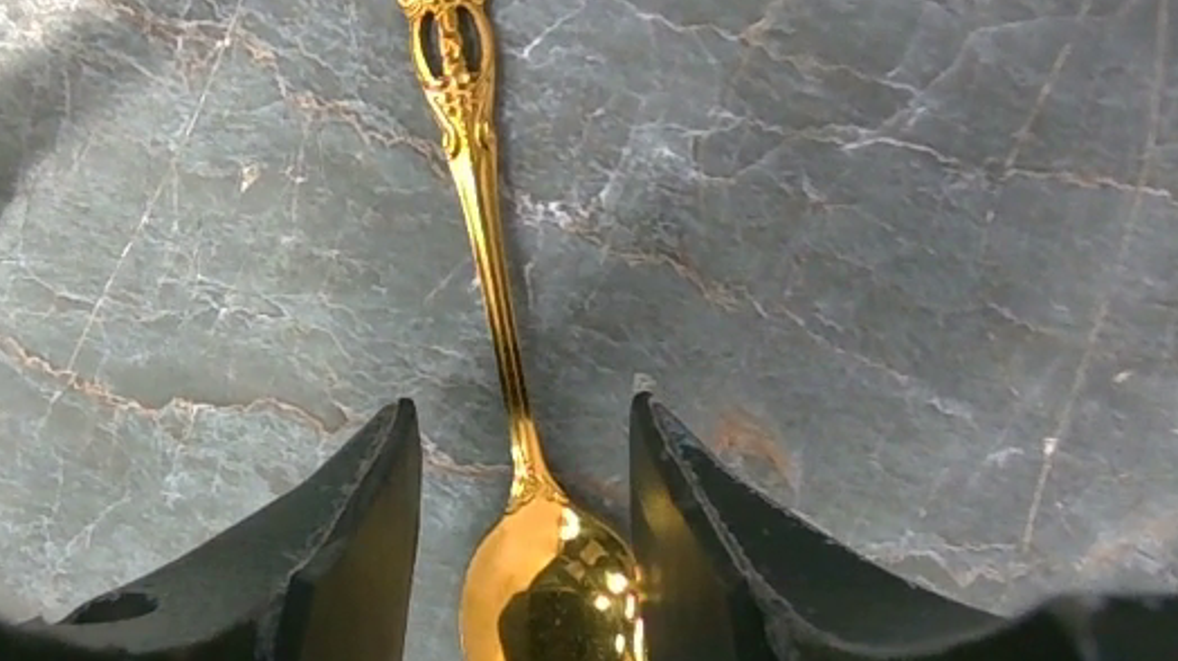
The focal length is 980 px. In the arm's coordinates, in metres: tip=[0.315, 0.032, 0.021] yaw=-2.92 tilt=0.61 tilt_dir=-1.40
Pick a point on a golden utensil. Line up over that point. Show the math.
Golden utensil: at (549, 592)
Where the gripper would land: (522, 391)
Error right in the image ~ 0.004 m
Error up in the image ~ -0.031 m
Image right, in the arm's axes = (cos(yaw), sin(yaw)) = (cos(-2.92), sin(-2.92)) = (-0.976, -0.220)
Image up, in the arm's axes = (-sin(yaw), cos(yaw)) = (0.220, -0.976)
Move = error right * image right + error up * image up = 0.004 * (-0.976, -0.220) + (-0.031) * (0.220, -0.976) = (-0.011, 0.029) m
Goal = tip + move = (0.315, 0.032) + (-0.011, 0.029) = (0.304, 0.061) m
Distance to move = sqrt((-0.011)**2 + 0.029**2) = 0.031 m
Lined up before the move (within 0.02 m)? 0.031 >= 0.02, so no
